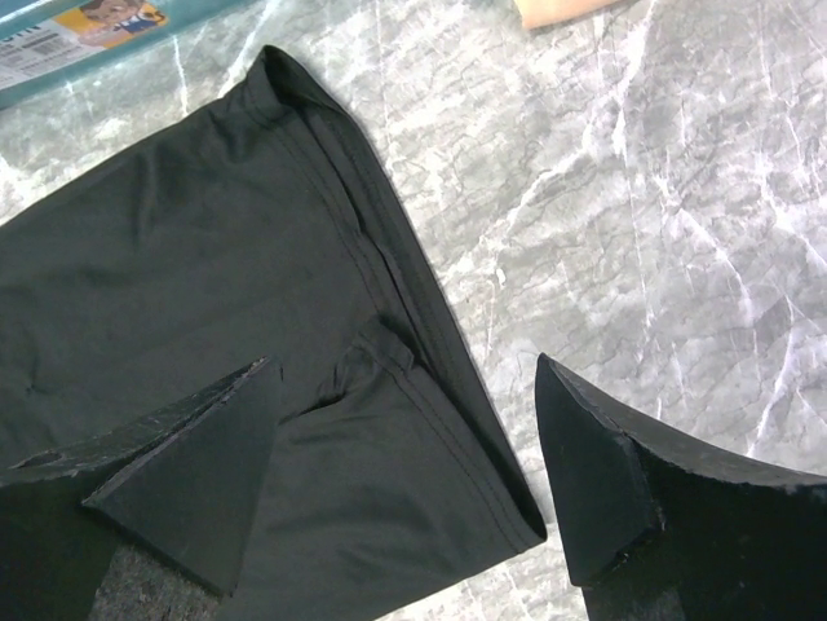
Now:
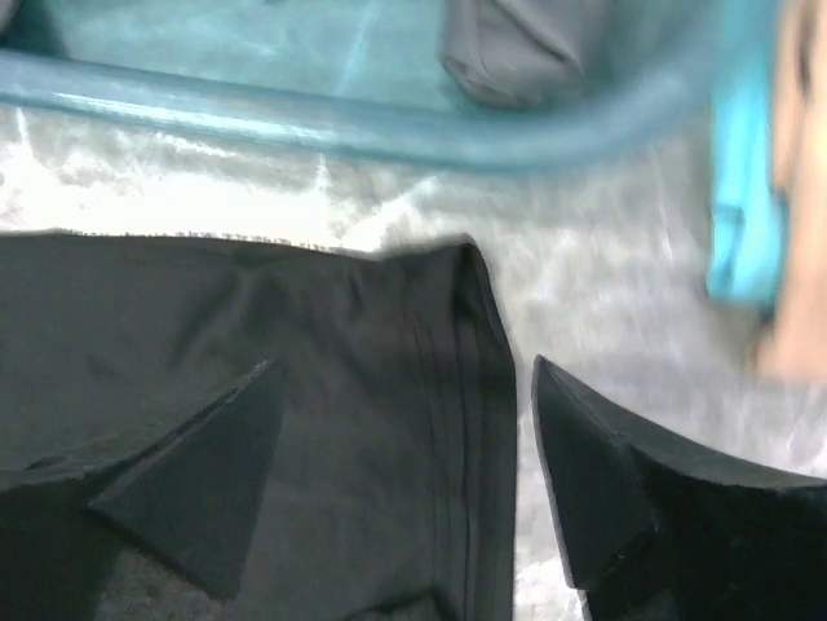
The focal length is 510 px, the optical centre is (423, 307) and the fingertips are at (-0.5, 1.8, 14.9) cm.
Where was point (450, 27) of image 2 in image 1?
out of view
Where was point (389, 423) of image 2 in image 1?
[292, 211]
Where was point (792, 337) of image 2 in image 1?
out of view
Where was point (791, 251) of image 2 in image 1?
out of view
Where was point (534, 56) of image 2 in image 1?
out of view
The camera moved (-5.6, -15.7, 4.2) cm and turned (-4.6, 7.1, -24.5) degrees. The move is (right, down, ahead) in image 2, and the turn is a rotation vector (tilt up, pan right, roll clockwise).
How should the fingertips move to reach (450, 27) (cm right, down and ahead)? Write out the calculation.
Match in image 1: out of view, so can't triangulate
Depth: about 18.8 cm
Right of the camera = (x - centre x) * depth / focal length = (450 - 423) * 18.8 / 510 = 1.0 cm
Down from the camera = (y - centre y) * depth / focal length = (27 - 307) * 18.8 / 510 = -10.3 cm
From the fingertips = (right, down, depth) - fingertips = (1.0, -10.3, 18.8) - (-0.5, 1.8, 14.9) = (1.5, -12.1, 3.9) cm
Between the fingers? no
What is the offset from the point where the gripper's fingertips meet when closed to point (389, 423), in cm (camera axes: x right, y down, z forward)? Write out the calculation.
Match in image 1: (292, 211)
Lens distortion: small
Without the rotation = (292, 211) rotated by (4.6, -7.1, 24.5) degrees = (285, 102)
Shift in y = 102 - 423 = -321 px
Pixels from centre = 102 - 307 = -205 px
Depth = (focal length * move down - pixels from centre * move ahead) / shift = (510 * (-15.7) - (-205) * 4.2) / (-321) = (-8007 - (-861)) / (-321) = -7146 / (-321) = 22.3 cm
Right of the camera = (x - centre x) * depth / focal length = (389 - 423) * 22.3 / 510 = -1.5 cm
Down from the camera = (y - centre y) * depth / focal length = (423 - 307) * 22.3 / 510 = 5.1 cm
From the fingertips = (right, down, depth) - fingertips = (-1.5, 5.1, 22.3) - (-0.5, 1.8, 14.9) = (-1.0, 3.3, 7.4) cm
Between the fingers? no
